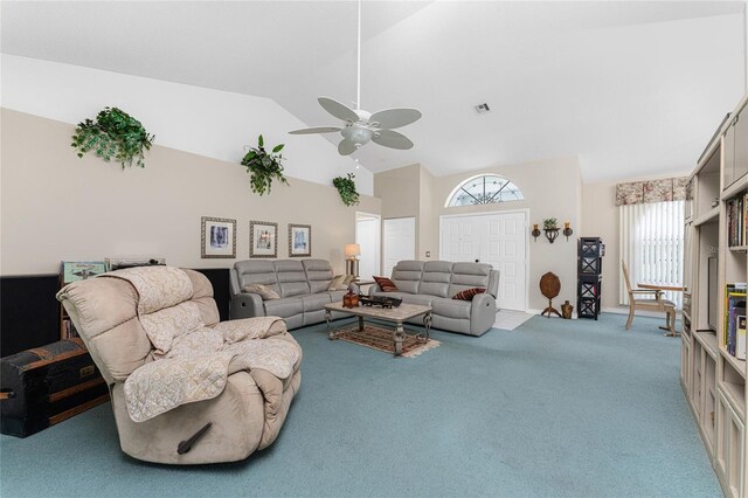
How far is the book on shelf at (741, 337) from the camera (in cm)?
148.8
